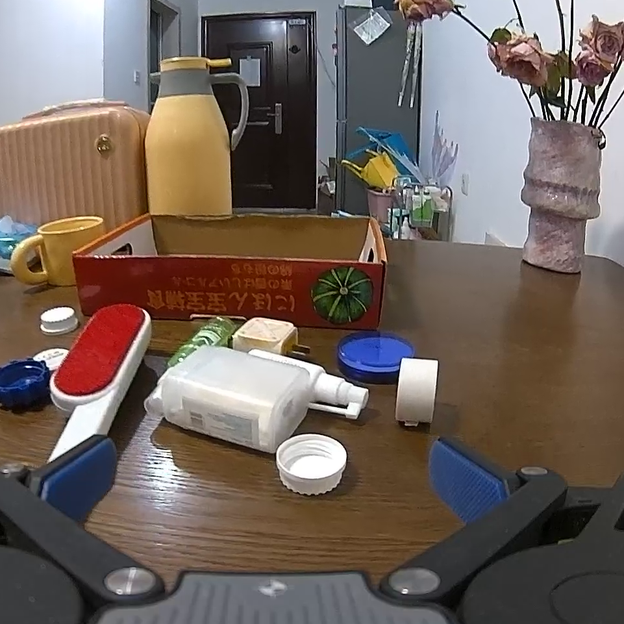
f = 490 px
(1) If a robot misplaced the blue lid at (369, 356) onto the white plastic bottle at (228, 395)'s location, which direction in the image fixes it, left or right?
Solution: right
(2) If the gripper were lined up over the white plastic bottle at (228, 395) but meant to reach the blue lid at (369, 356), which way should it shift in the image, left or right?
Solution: right
